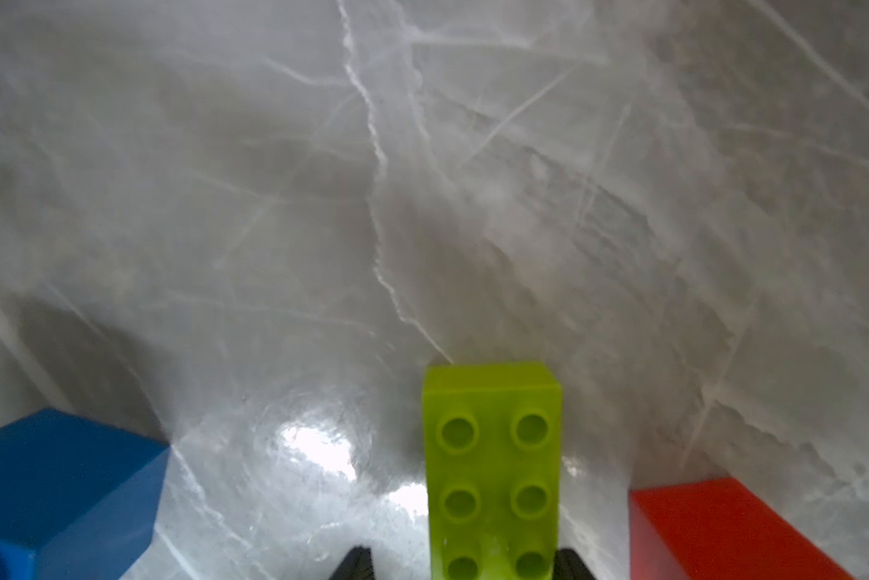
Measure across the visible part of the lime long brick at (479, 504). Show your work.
Real size ≈ 2.9 cm
Edges: (429, 506), (557, 501)
Size in pixels = √((557 - 429)² + (506 - 501)²) = 128 px
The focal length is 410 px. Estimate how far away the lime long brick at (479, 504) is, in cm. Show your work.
Depth = focal length · real size / size in pixels = 410 · 2.9 / 128 = 9.3 cm
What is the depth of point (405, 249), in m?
0.102
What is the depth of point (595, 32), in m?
0.094
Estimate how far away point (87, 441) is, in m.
0.101
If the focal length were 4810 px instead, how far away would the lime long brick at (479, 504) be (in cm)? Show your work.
Depth = focal length · real size / size in pixels = 4810 · 2.9 / 128 = 109.0 cm
